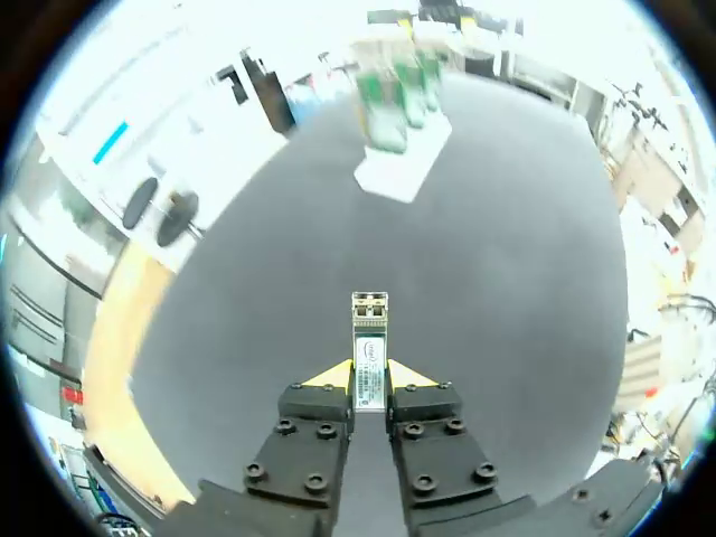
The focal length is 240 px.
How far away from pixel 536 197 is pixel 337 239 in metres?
0.30

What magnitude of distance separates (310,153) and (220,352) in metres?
0.35

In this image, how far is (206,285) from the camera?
0.28 metres

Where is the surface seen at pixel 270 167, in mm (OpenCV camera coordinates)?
(-186, -200, 383)

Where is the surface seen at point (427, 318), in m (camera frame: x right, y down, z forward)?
(0.058, 0.044, 0.224)

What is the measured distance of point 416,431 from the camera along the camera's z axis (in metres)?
0.07

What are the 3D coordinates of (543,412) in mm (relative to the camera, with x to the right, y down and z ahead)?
(173, 138, 155)

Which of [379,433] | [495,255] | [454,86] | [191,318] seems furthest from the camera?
[454,86]

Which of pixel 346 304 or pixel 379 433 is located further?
pixel 346 304

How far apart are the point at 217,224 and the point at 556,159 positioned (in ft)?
2.09

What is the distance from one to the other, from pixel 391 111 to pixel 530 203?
0.750ft

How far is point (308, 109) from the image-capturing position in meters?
1.55

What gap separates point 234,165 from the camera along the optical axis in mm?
1020

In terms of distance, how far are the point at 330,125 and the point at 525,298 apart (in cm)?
46.9

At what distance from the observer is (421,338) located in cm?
21.6

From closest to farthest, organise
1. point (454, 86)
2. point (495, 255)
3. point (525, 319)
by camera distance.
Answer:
point (525, 319), point (495, 255), point (454, 86)

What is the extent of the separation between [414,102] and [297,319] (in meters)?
0.32

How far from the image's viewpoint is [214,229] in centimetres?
33.4

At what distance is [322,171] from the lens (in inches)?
13.76

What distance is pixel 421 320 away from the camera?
0.22m

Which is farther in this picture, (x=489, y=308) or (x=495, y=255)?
(x=495, y=255)

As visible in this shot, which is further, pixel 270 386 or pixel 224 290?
pixel 224 290

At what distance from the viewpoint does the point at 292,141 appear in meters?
0.41
